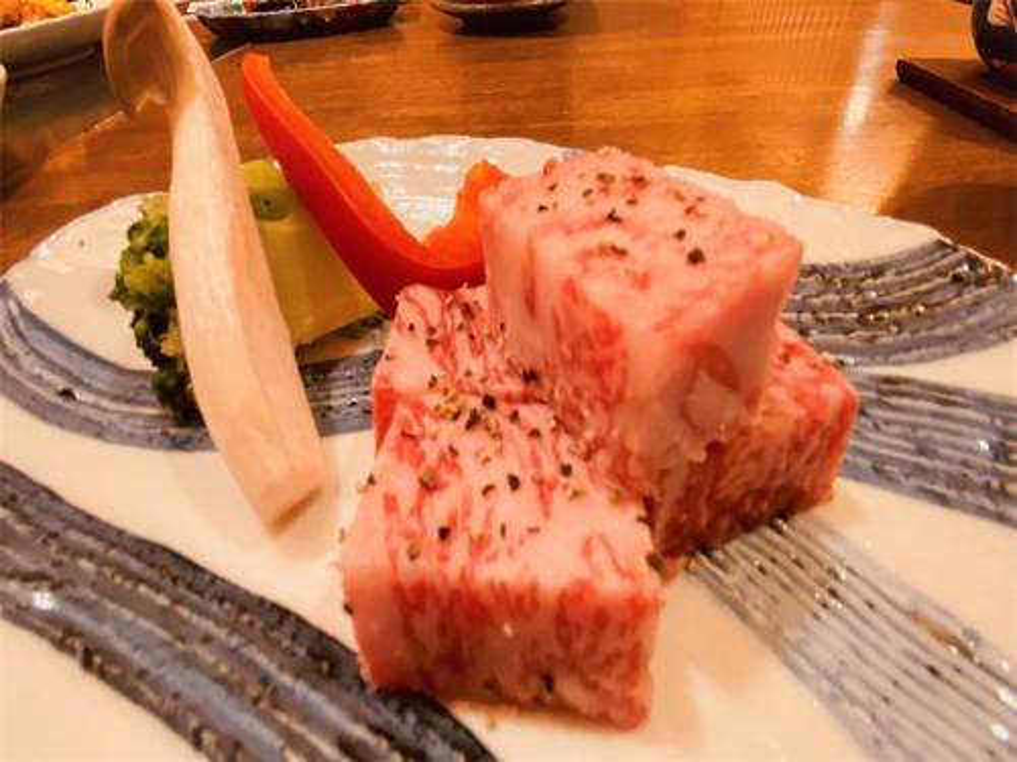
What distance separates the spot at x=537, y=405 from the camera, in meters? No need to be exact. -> 0.18
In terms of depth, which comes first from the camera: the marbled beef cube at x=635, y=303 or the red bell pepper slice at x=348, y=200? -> marbled beef cube
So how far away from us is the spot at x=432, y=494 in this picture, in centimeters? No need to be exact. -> 16
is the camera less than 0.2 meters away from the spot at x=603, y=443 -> yep
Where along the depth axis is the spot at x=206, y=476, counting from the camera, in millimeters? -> 193
